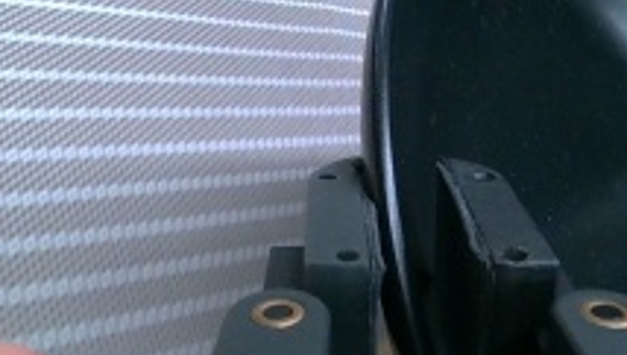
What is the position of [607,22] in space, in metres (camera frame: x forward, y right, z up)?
(0.213, 0.101, 0.053)

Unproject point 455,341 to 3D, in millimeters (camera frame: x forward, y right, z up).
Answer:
(89, 20, -23)

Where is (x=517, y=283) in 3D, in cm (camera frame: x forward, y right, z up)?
(7.5, 2.4, -1.3)

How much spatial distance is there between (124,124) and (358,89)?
0.107 metres

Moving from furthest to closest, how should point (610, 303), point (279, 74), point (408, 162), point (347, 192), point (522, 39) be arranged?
point (279, 74) → point (522, 39) → point (408, 162) → point (347, 192) → point (610, 303)

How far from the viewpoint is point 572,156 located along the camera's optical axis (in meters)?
0.193

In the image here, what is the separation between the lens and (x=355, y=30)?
28.7 centimetres

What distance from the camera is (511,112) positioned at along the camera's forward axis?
182mm

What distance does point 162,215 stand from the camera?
0.198 metres

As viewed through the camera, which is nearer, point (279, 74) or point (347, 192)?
point (347, 192)

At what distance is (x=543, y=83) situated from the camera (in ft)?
0.635

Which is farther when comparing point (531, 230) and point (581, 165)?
point (581, 165)

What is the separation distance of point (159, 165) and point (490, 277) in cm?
14.7

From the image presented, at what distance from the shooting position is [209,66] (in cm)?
23.1

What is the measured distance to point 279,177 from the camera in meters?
0.229

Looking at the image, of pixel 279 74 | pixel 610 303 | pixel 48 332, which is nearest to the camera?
pixel 610 303

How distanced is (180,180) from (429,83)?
8.8 centimetres

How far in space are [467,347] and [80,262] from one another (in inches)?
4.98

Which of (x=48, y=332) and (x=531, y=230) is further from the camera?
(x=48, y=332)

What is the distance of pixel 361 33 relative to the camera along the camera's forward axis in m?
0.289

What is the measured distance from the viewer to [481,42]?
180 millimetres

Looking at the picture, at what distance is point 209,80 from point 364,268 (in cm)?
16.3

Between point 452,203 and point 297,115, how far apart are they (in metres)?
0.156
